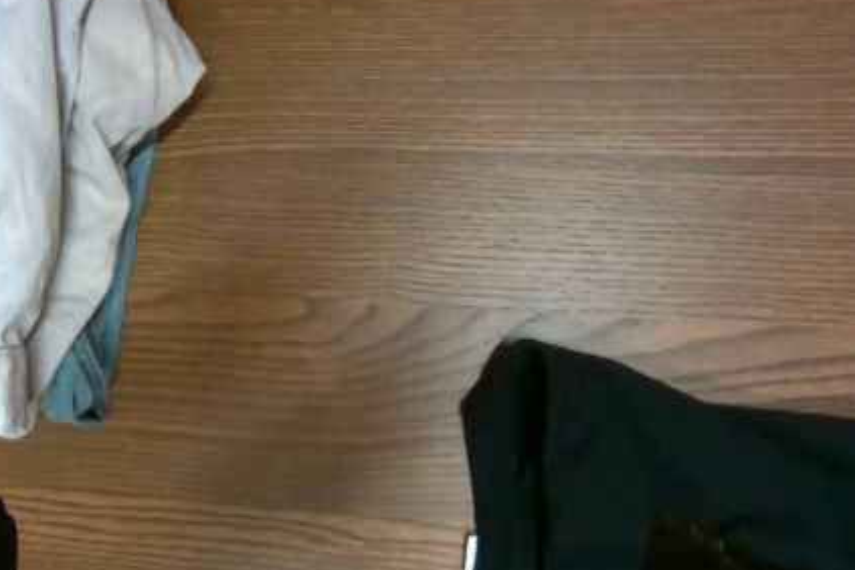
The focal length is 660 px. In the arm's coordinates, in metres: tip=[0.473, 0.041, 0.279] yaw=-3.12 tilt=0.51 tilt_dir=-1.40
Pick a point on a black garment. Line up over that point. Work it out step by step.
Black garment: pixel (603, 453)
Where the gripper would land: (371, 387)
Gap right in the image ≈ 0.126 m
Gap up in the image ≈ -0.033 m
Image right, in the arm's axes = (cos(yaw), sin(yaw)) = (cos(-3.12), sin(-3.12)) = (-1.000, -0.022)
Image up, in the arm's axes = (-sin(yaw), cos(yaw)) = (0.022, -1.000)
Move = gap right × image right + gap up × image up = 0.126 × (-1.000, -0.022) + (-0.033) × (0.022, -1.000) = (-0.127, 0.030) m
Target = tip + move = (0.473, 0.041) + (-0.127, 0.030) = (0.346, 0.071) m
Length of the move = √((-0.127)² + 0.030²) = 0.130 m
Already lined up (within 0.02 m)? 0.130 ≥ 0.02, so no
